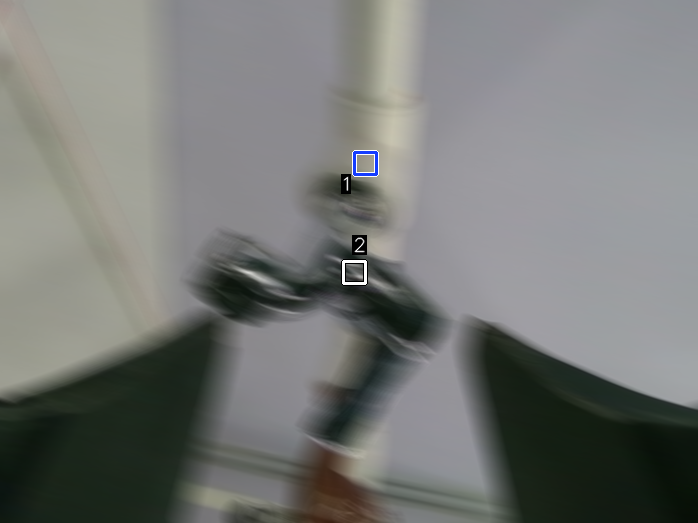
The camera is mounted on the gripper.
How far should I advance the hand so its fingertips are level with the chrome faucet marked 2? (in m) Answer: 0.009
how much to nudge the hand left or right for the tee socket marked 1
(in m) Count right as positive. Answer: 0.009
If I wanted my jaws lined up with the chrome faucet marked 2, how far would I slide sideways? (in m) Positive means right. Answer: 0.004
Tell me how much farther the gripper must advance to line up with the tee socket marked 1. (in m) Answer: 0.056
